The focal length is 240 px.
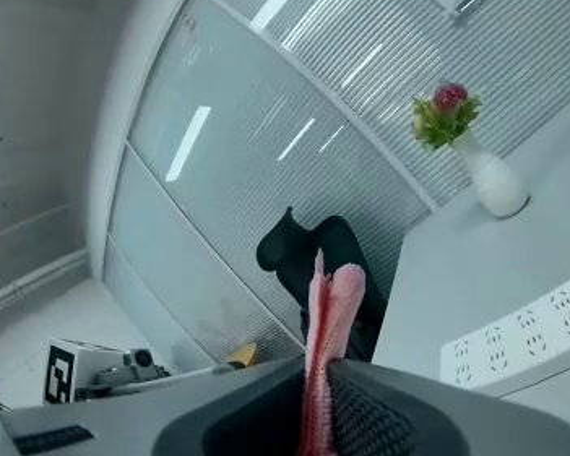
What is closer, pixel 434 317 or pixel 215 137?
pixel 434 317

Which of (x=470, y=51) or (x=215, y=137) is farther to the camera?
(x=215, y=137)

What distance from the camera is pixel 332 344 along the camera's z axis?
0.316ft

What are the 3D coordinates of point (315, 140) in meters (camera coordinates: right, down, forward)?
(0.126, -0.379, 1.020)

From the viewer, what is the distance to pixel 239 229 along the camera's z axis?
4.604 ft

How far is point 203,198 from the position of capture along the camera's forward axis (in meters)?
1.462

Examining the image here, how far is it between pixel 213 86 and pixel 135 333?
10.376ft

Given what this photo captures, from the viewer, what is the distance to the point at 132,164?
1.732 metres

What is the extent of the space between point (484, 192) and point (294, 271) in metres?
0.883

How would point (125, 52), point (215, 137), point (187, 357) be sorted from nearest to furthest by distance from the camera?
point (215, 137)
point (125, 52)
point (187, 357)

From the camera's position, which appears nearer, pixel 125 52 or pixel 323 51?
pixel 323 51

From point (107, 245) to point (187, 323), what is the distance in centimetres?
130.5

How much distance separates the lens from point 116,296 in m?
2.904

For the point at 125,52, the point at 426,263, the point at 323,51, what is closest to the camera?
the point at 426,263

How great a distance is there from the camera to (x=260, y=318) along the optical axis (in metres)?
1.586

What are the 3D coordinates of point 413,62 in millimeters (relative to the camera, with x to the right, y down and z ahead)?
(446, -617, 729)

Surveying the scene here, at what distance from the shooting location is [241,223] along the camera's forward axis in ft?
4.531

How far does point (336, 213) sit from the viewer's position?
1.084 meters

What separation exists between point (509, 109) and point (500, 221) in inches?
21.40

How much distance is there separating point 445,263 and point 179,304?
2136 millimetres

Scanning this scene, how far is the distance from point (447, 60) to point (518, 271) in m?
0.810

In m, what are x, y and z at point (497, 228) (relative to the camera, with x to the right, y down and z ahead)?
(0.443, -0.006, 0.400)

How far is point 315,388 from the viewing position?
0.092m
